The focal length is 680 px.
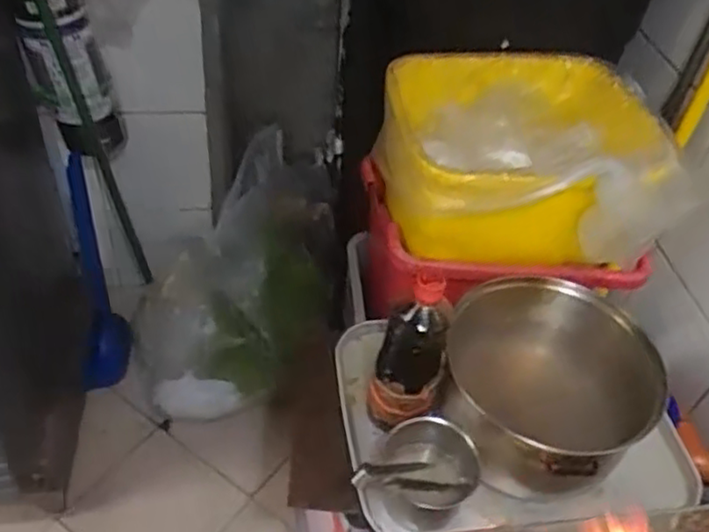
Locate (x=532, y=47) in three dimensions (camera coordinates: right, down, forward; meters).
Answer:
(0.320, -0.392, 1.232)

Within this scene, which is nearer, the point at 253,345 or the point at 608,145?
the point at 608,145

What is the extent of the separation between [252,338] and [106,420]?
0.449 metres

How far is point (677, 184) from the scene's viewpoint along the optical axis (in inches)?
37.74

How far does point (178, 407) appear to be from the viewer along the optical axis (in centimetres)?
162.9

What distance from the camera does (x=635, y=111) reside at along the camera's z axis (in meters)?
1.161

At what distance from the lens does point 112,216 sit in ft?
5.520

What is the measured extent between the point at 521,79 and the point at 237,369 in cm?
87.9

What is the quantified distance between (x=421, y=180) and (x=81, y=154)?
892mm

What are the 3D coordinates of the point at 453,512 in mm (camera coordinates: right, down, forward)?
(123, 308, 854)

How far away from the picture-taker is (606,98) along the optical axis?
3.905 ft

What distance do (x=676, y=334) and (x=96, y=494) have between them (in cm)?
132.4

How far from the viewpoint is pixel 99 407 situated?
166.7 centimetres

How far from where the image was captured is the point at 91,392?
1.693 meters

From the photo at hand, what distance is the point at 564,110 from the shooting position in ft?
4.031

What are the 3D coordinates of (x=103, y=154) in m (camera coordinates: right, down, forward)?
(-0.554, -0.245, 1.489)

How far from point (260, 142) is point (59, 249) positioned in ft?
2.021

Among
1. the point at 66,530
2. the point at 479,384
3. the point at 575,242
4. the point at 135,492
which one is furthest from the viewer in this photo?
the point at 135,492

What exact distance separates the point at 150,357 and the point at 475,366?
951 mm

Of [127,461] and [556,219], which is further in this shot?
[127,461]

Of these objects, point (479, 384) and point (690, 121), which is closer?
point (479, 384)

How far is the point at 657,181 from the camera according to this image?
1.015 metres

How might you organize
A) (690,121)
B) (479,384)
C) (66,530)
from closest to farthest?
1. (479,384)
2. (690,121)
3. (66,530)
